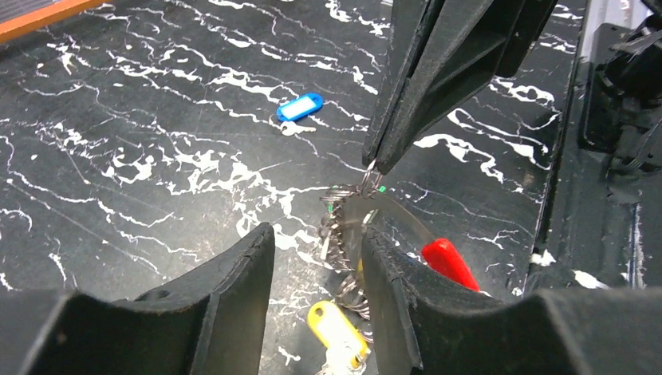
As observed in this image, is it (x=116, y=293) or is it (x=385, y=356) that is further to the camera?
(x=116, y=293)

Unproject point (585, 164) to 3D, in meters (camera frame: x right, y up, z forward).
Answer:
(0.231, 0.021, 0.316)

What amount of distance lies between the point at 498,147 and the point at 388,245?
252mm

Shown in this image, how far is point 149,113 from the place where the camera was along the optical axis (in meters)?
0.33

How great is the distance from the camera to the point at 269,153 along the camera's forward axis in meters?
0.31

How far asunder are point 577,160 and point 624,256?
0.299 ft

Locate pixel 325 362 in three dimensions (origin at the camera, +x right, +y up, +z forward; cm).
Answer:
(-0.3, -11.5, 22.4)

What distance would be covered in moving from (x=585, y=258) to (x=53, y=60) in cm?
54.0

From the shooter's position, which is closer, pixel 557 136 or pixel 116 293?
pixel 116 293

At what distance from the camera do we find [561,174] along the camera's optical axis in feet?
1.01

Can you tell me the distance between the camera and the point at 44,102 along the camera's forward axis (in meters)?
0.33

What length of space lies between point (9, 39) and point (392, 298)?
477 millimetres

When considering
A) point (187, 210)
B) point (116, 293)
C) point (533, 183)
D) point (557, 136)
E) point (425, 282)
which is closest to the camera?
point (425, 282)

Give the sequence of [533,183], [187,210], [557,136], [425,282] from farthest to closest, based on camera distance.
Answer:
[557,136]
[533,183]
[187,210]
[425,282]

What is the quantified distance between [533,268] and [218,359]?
26.7 cm

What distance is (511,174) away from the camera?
0.30 meters

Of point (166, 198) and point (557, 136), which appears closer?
point (166, 198)

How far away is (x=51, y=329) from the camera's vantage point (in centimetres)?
3.1

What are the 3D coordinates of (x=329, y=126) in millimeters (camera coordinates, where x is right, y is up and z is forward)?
(-1, 57, 325)

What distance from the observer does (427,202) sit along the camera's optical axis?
288 mm

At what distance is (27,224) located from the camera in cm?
26.4

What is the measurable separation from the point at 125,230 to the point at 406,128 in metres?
0.24

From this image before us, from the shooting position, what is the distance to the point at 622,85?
1.117ft
